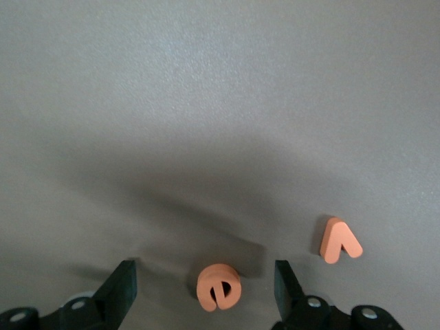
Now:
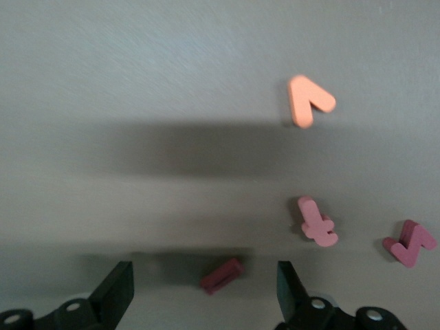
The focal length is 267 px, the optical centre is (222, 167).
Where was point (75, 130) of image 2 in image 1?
[129, 183]
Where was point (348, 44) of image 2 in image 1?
[388, 207]
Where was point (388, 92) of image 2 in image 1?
[405, 257]
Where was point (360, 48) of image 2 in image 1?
[396, 214]
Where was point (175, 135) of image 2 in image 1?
[215, 223]
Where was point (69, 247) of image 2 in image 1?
[68, 282]
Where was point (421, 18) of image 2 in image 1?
out of view
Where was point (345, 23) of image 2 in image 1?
[392, 191]
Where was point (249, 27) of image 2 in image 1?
[316, 163]
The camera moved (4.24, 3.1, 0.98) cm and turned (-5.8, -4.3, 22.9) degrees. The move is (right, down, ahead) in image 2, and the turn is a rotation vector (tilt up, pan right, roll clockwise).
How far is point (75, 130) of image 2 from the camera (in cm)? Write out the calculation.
In image 1: (129, 183)
Lens distortion: small
Without the rotation = (129, 183) rotated by (5.8, 4.3, -22.9) degrees = (159, 187)
Disparity in x = 159 - 75 = 84 px
Pixels from centre = 159 - 222 = -63 px
Depth = (focal length · move right - pixels from centre · move ahead) / disparity = (267 · 4.24 - (-63) · 0.98) / 84 = (1132.08 - (-61.74)) / 84 = 1193.82 / 84 = 14.2 cm
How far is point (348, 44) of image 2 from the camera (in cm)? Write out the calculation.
In image 1: (388, 207)
Lens distortion: small
Without the rotation = (388, 207) rotated by (5.8, 4.3, -22.9) degrees = (414, 106)
Disparity in x = 414 - 348 = 66 px
Pixels from centre = 414 - 222 = 192 px
Depth = (focal length · move right - pixels from centre · move ahead) / disparity = (267 · 4.24 - 192 · 0.98) / 66 = (1132.08 - 188.16) / 66 = 943.92 / 66 = 14.3 cm
